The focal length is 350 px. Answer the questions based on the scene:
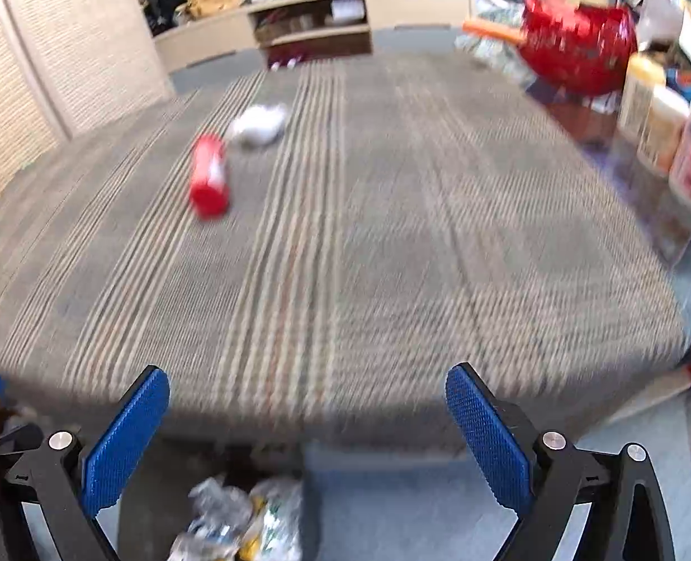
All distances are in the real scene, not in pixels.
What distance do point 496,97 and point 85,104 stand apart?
3.197ft

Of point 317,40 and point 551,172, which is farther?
point 317,40

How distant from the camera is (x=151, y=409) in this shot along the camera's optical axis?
3.53 inches

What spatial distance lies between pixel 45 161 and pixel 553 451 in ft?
2.75

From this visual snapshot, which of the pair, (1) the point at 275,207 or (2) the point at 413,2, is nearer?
(1) the point at 275,207

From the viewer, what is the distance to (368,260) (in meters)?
0.20

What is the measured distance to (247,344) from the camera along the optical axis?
6.81 inches

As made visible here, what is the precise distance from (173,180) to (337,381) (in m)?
0.26

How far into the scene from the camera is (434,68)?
407 mm

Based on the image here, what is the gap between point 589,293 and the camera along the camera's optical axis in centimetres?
16.4

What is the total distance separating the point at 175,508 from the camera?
354mm

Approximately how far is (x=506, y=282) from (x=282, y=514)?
40.1 cm

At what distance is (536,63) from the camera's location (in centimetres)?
34.8

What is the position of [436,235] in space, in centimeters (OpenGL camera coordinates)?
(5.6, 2.7, -20.5)

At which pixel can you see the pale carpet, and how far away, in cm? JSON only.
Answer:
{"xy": [417, 549], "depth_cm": 37.5}

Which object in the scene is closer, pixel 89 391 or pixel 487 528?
pixel 89 391

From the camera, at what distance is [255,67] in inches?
51.87

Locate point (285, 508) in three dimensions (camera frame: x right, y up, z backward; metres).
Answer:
(-0.069, -0.303, -0.377)
